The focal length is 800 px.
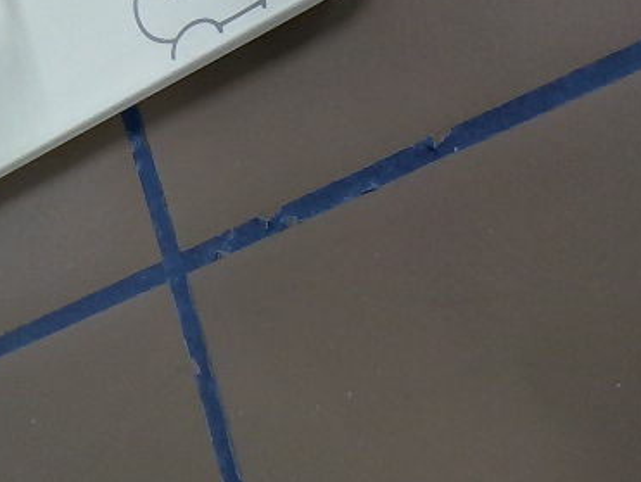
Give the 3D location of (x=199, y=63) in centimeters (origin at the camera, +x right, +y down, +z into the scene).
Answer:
(-5.1, -7.6, 34.7)

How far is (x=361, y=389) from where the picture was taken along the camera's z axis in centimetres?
31.6

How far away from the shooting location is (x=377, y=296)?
315 mm

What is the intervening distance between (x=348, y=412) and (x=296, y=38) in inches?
6.14

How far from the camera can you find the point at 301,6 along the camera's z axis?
0.33 meters

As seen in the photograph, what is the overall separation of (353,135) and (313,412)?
113 mm

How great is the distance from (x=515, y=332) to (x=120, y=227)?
0.19m

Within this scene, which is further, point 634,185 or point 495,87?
point 495,87

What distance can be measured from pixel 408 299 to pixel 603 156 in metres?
0.09

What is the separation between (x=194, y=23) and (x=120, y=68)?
44 mm

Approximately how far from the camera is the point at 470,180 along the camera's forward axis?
0.30 metres

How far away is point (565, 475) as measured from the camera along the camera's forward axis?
0.911 feet

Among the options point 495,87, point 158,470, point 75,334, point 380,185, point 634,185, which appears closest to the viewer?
point 634,185

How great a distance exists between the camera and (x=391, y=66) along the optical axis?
31.8 centimetres

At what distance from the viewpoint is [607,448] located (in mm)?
272

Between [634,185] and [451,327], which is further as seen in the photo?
[451,327]

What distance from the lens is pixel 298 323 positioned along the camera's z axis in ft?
1.08

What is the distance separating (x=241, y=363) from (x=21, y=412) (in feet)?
0.41

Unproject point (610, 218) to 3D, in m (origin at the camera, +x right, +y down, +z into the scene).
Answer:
(0.103, -0.008, 0.275)

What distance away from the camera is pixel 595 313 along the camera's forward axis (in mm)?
276

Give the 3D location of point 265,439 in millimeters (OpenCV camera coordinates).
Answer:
(-22, 82, 335)

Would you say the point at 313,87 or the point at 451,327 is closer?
the point at 451,327

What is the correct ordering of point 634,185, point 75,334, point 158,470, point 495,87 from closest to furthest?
point 634,185 < point 495,87 < point 158,470 < point 75,334
